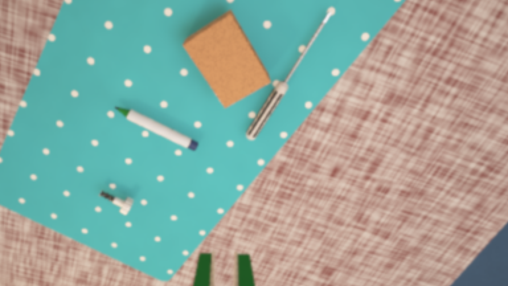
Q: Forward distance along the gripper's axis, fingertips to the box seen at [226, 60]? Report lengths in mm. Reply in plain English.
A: The along-axis distance from the fingertips to the box seen at [226, 60] works out to 221 mm.
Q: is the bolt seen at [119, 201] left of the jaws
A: yes
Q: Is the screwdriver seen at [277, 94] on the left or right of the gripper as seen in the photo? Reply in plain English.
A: In this image, the screwdriver seen at [277, 94] sits on the gripper's right.
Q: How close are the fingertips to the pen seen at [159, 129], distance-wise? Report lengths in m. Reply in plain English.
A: Distance from the claw tips to the pen seen at [159, 129] is estimated at 0.259 m.
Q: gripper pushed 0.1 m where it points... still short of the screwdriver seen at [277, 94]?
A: yes
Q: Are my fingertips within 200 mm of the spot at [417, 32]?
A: no
